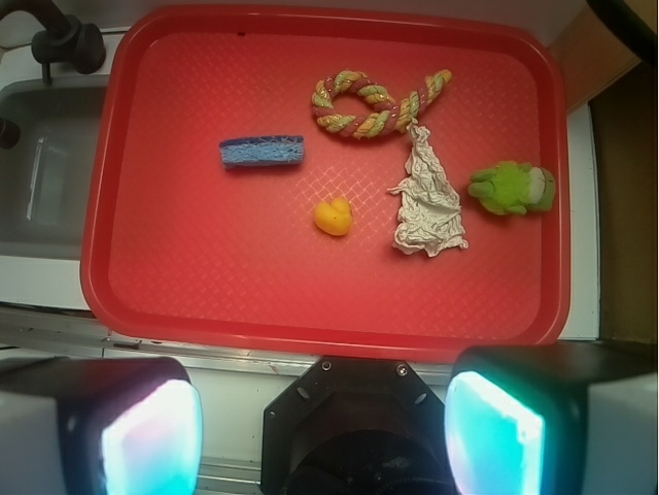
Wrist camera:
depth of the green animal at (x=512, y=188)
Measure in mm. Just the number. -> 266
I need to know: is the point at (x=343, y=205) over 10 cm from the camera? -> yes
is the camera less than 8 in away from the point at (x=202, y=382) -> no
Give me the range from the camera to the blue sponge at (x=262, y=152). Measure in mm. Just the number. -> 285
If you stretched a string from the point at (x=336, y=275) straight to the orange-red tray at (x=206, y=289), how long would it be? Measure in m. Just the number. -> 0.113
